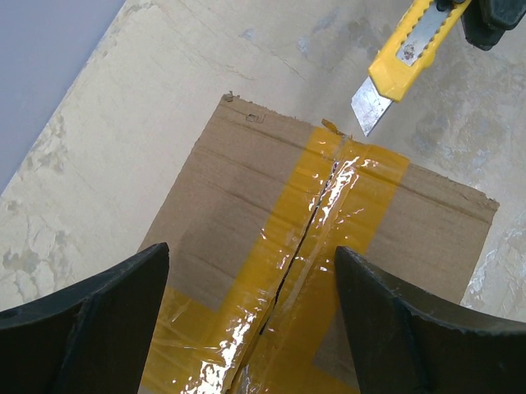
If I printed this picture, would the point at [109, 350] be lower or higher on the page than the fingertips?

Lower

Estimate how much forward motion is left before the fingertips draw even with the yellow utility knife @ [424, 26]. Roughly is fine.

9 centimeters

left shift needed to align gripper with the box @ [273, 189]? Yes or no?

No

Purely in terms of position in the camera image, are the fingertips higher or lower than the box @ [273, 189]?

Lower

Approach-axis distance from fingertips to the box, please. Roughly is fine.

3 centimeters

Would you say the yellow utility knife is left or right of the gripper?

Right

